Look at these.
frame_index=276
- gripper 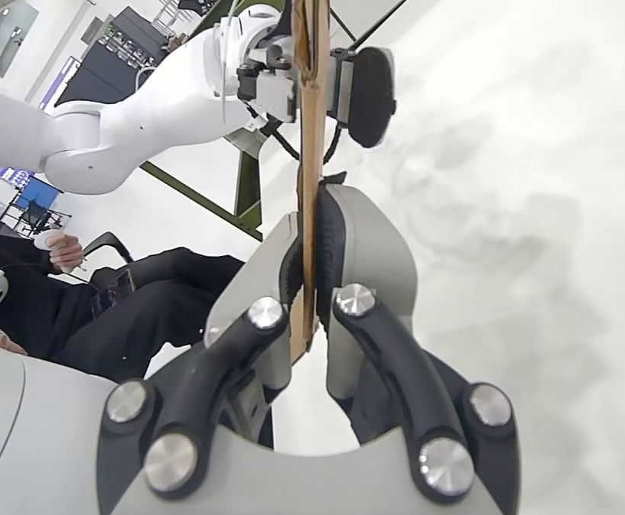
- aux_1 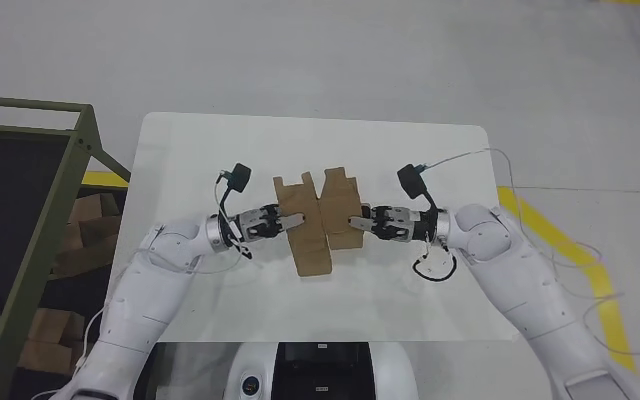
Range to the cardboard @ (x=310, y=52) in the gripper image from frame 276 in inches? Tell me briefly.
About 3.9 inches from the camera.
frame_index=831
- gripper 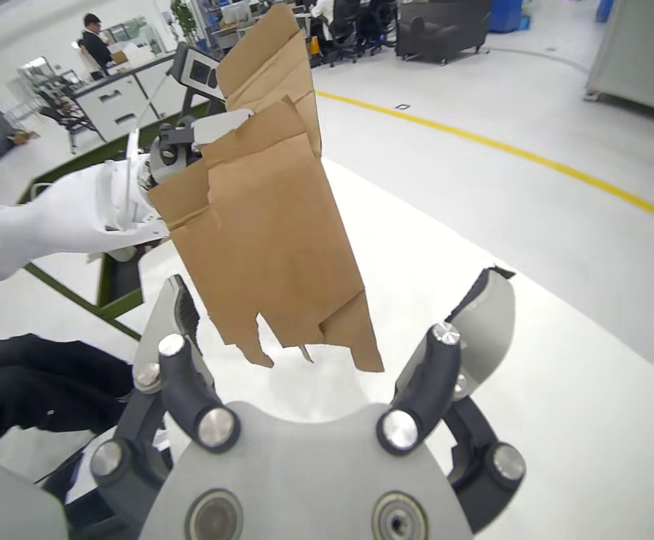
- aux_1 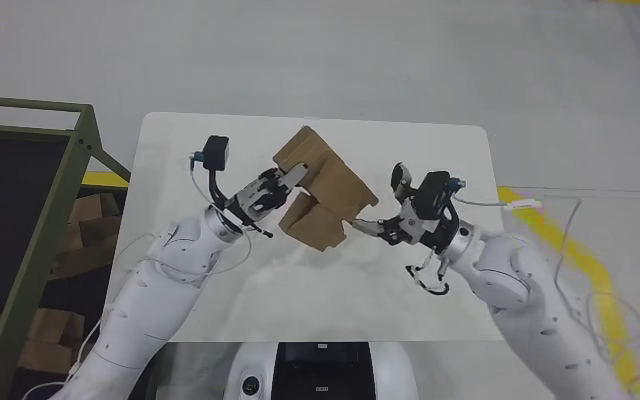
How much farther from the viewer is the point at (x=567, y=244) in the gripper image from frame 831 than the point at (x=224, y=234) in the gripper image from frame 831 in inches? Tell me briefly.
About 36.7 inches further away.
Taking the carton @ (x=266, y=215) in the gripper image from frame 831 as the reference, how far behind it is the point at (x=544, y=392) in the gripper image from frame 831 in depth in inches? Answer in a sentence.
The point at (x=544, y=392) in the gripper image from frame 831 is 5.5 inches farther back.
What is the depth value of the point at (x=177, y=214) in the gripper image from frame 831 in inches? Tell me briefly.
Approximately 7.7 inches.
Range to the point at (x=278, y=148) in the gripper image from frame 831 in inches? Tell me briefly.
Looks like 5.4 inches.
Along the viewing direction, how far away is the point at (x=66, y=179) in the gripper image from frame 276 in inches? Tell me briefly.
Looks like 18.6 inches.
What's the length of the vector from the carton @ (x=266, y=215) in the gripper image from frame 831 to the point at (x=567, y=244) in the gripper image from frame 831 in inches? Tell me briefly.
Close to 62.3 inches.
